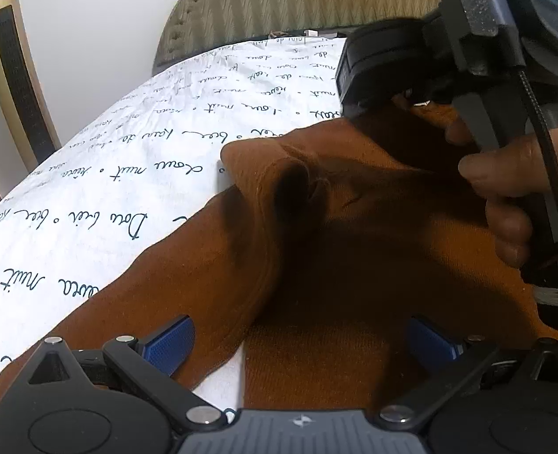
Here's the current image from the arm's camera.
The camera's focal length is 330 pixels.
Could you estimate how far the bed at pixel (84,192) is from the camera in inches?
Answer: 10 inches
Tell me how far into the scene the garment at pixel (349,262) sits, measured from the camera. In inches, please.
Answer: 7 inches
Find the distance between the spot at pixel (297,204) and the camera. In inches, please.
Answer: 8 inches
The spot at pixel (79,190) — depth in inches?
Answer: 10 inches
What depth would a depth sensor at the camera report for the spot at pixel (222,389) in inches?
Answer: 5 inches
